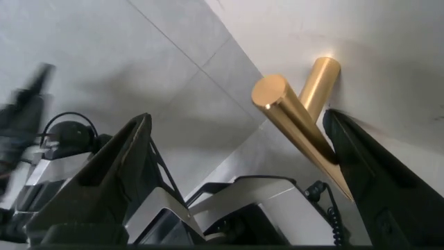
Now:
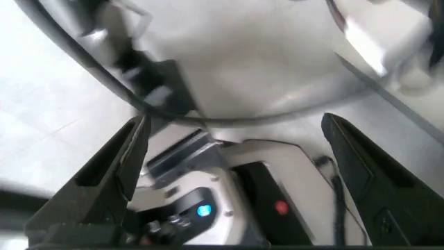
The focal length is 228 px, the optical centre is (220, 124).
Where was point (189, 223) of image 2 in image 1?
out of view
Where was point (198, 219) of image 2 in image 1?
out of view
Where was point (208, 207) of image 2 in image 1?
out of view
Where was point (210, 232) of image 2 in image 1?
out of view
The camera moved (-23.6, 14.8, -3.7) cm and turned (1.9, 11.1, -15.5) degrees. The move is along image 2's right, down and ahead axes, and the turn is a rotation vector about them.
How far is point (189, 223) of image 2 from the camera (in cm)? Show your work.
In image 1: out of view, so can't triangulate
Estimated depth ≈ 41.2 cm
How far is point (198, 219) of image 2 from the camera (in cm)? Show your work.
In image 1: out of view, so can't triangulate
Estimated depth ≈ 41.0 cm
